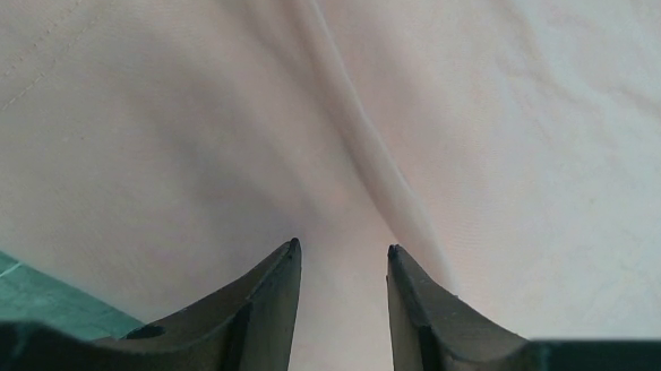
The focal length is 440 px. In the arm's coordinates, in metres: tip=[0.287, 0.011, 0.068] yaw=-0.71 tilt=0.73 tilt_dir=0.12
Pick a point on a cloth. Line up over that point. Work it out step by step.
Cloth: at (466, 95)
Where the gripper would land: (281, 200)
Gap right in the picture ≈ 0.101 m
Gap up in the picture ≈ 0.041 m
Picture right, in the arm's axes = (cos(yaw), sin(yaw)) = (cos(-0.71), sin(-0.71)) = (0.758, -0.652)
Picture up, in the arm's axes = (-sin(yaw), cos(yaw)) = (0.652, 0.758)
Move = gap right × picture right + gap up × picture up = 0.101 × (0.758, -0.652) + 0.041 × (0.652, 0.758) = (0.103, -0.035) m
New position = tip + move = (0.287, 0.011) + (0.103, -0.035) = (0.390, -0.024) m
Length of the move = √(0.103² + (-0.035)²) = 0.109 m
Already lined up (within 0.02 m)? 0.109 ≥ 0.02, so no
